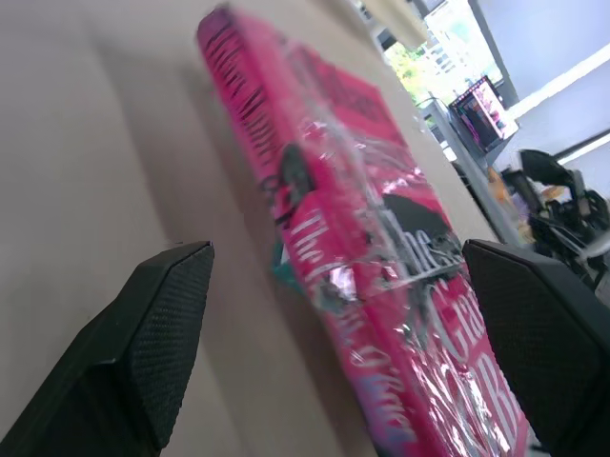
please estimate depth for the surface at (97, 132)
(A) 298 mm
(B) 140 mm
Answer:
(B)
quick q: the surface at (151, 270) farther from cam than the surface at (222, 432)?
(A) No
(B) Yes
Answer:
(A)
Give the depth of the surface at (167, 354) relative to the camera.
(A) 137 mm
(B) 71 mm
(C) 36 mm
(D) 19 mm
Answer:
(B)
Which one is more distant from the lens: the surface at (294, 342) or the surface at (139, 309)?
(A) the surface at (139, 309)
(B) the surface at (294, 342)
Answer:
(B)
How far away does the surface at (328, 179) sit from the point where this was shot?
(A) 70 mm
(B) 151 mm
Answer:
(B)
